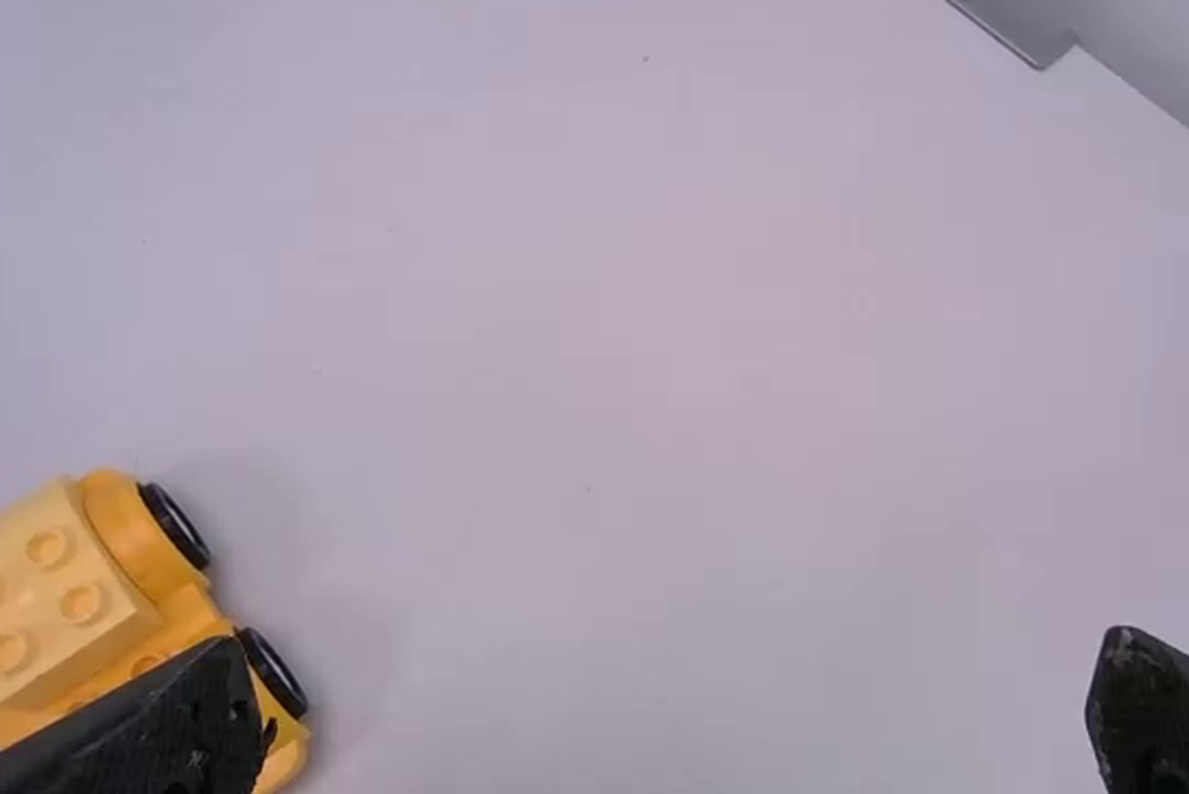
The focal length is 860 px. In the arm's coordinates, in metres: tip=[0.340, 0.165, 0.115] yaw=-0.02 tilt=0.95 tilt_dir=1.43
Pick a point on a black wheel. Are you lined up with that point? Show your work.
Black wheel: pixel (169, 515)
Going straight down, the gripper lands at: (588, 760)
Offset right in the image ≈ -0.110 m
Offset up in the image ≈ 0.055 m
Image right, in the arm's axes = (cos(yaw), sin(yaw)) = (cos(-0.02), sin(-0.02)) = (1.000, -0.020)
Image up, in the arm's axes = (-sin(yaw), cos(yaw)) = (0.020, 1.000)
Move = offset right · image right + offset up · image up = -0.110 · (1.000, -0.020) + 0.055 · (0.020, 1.000) = (-0.109, 0.057) m
New position = tip + move = (0.340, 0.165) + (-0.109, 0.057) = (0.231, 0.222) m
Length of the move = √((-0.109)² + 0.057²) = 0.123 m
Lined up (within 0.02 m)? 0.123 ≥ 0.02, so no
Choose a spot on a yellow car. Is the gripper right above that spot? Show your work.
Yellow car: pixel (86, 576)
Going straight down, the gripper lands at: (588, 760)
Offset right in the image ≈ -0.118 m
Offset up in the image ≈ 0.036 m
Image right, in the arm's axes = (cos(yaw), sin(yaw)) = (cos(-0.02), sin(-0.02)) = (1.000, -0.020)
Image up, in the arm's axes = (-sin(yaw), cos(yaw)) = (0.020, 1.000)
Move = offset right · image right + offset up · image up = -0.118 · (1.000, -0.020) + 0.036 · (0.020, 1.000) = (-0.117, 0.038) m
New position = tip + move = (0.340, 0.165) + (-0.117, 0.038) = (0.223, 0.203) m
Length of the move = √((-0.117)² + 0.038²) = 0.123 m
Lined up (within 0.02 m)? 0.123 ≥ 0.02, so no
